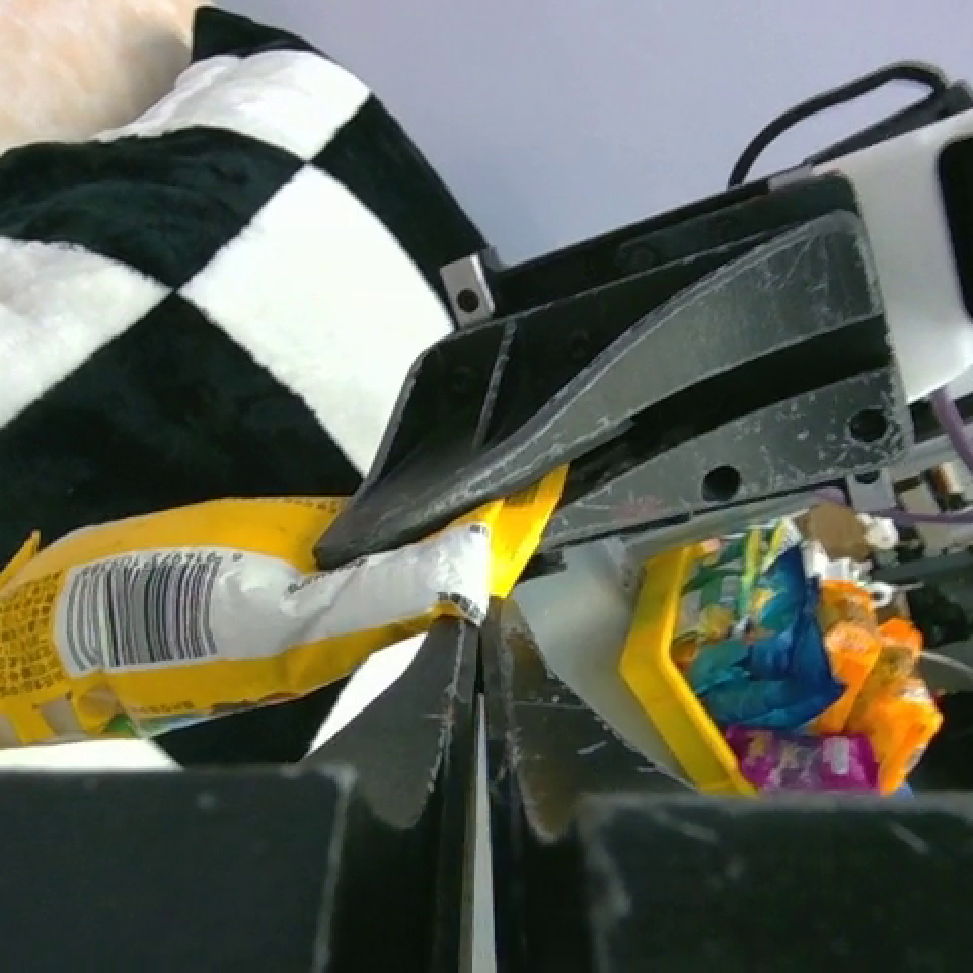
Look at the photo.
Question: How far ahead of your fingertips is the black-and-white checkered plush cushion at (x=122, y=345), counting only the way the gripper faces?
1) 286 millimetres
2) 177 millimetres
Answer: 2)

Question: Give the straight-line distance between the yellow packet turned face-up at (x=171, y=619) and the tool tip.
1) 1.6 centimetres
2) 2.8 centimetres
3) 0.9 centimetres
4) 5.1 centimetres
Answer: 4)

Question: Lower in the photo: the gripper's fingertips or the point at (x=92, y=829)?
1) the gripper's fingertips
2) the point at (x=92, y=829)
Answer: 2)

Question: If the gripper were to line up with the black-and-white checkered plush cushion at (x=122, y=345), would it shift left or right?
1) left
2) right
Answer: 1)

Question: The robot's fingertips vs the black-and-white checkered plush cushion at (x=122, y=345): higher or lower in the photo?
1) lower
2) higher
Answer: 1)

